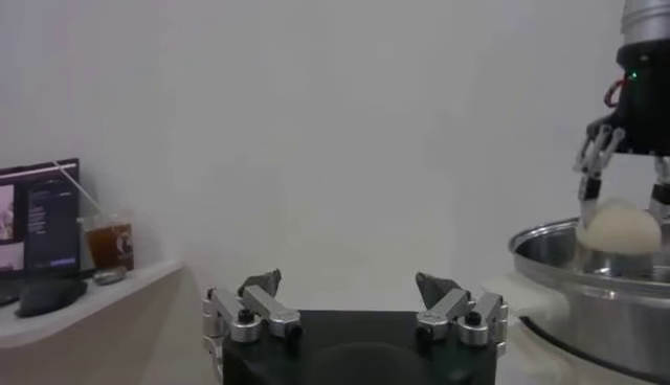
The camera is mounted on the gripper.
distance from camera to the point at (646, 346): 0.249 m
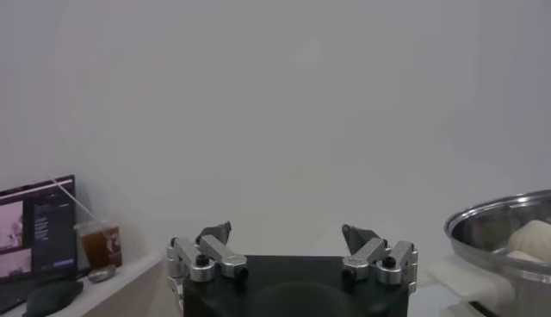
distance from camera to the point at (170, 146): 0.706 m
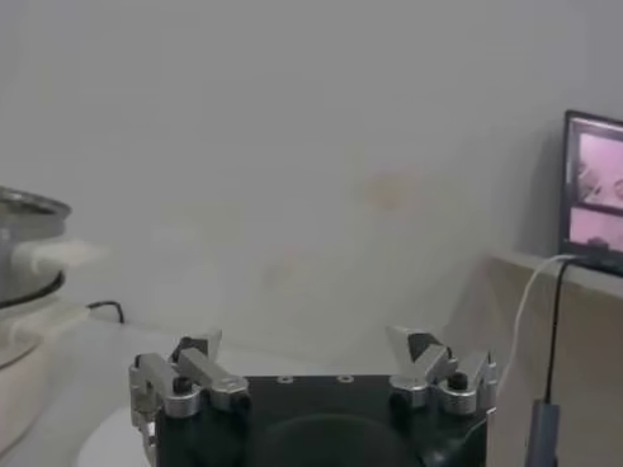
distance from camera to the point at (123, 259): 0.722 m
